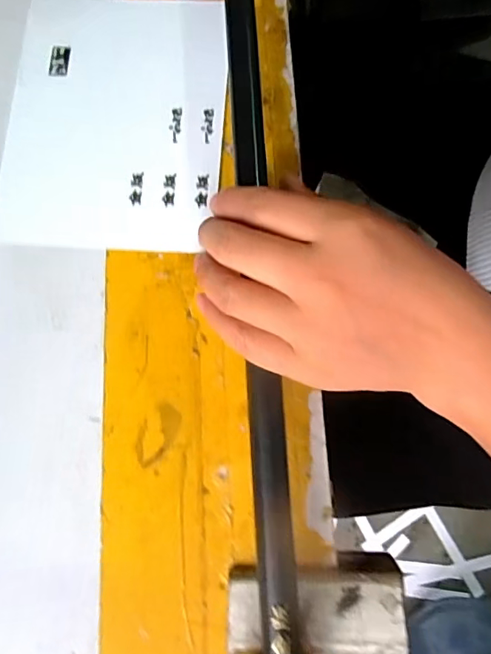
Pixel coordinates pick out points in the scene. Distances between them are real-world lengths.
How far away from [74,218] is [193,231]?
0.227 ft

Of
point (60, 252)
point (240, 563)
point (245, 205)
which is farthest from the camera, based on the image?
point (60, 252)

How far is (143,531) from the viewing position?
0.807ft

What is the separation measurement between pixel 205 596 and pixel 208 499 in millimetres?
43

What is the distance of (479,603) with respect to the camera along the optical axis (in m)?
0.887

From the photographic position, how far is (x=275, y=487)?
9.47 inches

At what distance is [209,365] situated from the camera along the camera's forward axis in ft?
0.839

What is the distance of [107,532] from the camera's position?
246 millimetres

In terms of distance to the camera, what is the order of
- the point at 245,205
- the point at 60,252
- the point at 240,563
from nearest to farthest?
the point at 245,205
the point at 240,563
the point at 60,252

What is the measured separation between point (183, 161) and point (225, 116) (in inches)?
1.44

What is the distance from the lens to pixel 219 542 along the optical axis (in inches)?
9.63

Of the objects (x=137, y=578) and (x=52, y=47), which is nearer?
(x=137, y=578)

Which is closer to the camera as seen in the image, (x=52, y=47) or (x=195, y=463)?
(x=195, y=463)

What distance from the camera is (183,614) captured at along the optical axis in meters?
0.241

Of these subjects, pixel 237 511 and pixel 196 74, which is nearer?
pixel 237 511

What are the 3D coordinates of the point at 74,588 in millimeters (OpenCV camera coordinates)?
(-82, 124, 245)

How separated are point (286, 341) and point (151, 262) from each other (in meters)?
0.103

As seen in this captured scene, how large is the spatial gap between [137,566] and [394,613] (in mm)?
122

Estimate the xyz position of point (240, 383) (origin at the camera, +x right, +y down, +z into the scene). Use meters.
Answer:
(-0.002, 0.029, 0.253)

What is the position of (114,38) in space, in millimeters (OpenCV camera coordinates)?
(-81, -179, 282)

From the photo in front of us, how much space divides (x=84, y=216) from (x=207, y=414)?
13.1cm

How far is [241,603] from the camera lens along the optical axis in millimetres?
236

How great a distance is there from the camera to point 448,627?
0.865 metres
